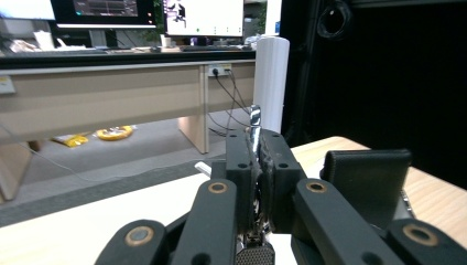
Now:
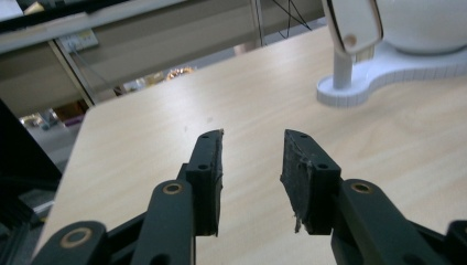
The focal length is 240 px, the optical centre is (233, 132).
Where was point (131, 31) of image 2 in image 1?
[62, 86]
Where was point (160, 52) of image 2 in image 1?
[92, 112]
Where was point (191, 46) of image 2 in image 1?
[129, 111]
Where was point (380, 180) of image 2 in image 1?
out of view
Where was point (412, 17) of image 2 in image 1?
hidden
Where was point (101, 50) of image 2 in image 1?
[17, 99]
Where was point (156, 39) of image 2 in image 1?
[91, 98]
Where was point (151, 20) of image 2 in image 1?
[89, 79]
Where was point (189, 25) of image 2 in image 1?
[132, 91]
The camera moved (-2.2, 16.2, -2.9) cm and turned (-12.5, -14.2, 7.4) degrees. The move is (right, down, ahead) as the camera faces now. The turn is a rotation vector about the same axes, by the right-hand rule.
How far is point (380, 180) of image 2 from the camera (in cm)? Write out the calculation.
Match in image 1: out of view, so can't triangulate
Depth ≈ 18.5 cm
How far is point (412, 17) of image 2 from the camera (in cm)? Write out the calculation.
Match in image 1: hidden, so can't triangulate
Depth ≈ 26.5 cm
